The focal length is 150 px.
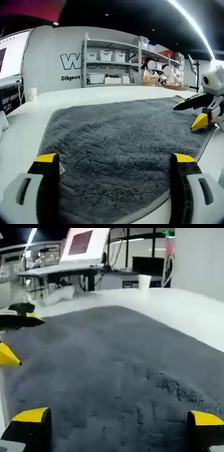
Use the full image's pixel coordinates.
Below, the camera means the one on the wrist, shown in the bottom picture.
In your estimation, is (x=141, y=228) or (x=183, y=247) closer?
(x=183, y=247)

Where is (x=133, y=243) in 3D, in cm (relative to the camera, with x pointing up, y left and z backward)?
(294.7, -64.9, -382.0)

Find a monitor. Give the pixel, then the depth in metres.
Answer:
(85, 241), 0.554 metres

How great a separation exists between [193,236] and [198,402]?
3.014 meters

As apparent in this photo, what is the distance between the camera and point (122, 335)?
0.271 meters

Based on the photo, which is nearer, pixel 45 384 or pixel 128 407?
pixel 128 407

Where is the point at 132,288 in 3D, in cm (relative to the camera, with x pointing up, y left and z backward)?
(28.3, -11.3, -79.2)

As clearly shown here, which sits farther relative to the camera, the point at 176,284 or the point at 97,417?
the point at 176,284

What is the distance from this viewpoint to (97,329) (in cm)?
28.6

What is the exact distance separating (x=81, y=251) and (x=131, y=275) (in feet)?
6.350

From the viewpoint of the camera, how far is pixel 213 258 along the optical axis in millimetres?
1864

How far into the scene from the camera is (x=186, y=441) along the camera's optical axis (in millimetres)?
95

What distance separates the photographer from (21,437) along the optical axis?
0.063 metres

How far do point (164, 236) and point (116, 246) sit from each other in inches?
75.91

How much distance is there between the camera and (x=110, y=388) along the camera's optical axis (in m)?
0.156

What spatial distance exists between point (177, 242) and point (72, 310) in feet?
9.453

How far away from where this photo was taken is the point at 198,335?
290 mm

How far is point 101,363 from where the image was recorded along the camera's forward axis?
0.196m
